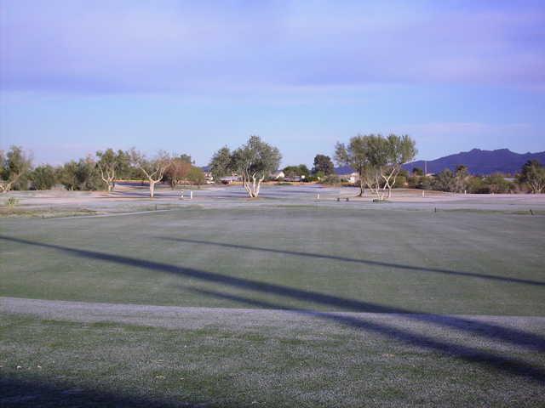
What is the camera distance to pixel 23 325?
314 inches

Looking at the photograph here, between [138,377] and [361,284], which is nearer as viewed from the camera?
[138,377]

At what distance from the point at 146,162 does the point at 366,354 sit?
2692 inches

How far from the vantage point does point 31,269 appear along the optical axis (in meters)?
15.2

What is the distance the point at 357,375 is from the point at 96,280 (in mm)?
9368

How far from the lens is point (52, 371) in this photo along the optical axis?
19.1ft

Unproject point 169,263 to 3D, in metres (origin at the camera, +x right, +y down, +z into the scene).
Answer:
(-2.88, 1.67, 15.94)

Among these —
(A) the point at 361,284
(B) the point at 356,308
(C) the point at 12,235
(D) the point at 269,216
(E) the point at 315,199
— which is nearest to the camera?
(B) the point at 356,308

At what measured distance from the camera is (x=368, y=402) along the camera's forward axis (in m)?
4.94

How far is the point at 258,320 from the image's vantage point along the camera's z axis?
8578 millimetres

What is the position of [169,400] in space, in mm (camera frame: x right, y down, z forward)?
(-899, 1712, 4969)

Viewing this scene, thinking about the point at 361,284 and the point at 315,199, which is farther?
the point at 315,199

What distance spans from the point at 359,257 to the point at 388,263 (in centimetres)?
136

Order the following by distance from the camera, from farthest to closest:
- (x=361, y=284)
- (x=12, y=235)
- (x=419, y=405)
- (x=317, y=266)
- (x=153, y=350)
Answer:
1. (x=12, y=235)
2. (x=317, y=266)
3. (x=361, y=284)
4. (x=153, y=350)
5. (x=419, y=405)

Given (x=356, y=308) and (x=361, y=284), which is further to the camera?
(x=361, y=284)

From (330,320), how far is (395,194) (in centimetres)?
7325

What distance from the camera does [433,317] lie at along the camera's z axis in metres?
8.98

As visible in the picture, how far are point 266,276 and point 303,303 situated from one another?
2.86 metres

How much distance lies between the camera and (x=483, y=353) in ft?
21.2

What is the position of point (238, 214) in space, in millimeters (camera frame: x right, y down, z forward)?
(-2084, 643, 34562)

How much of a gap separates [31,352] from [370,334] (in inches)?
163

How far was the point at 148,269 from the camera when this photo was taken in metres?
15.0

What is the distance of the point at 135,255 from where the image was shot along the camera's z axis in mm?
17469
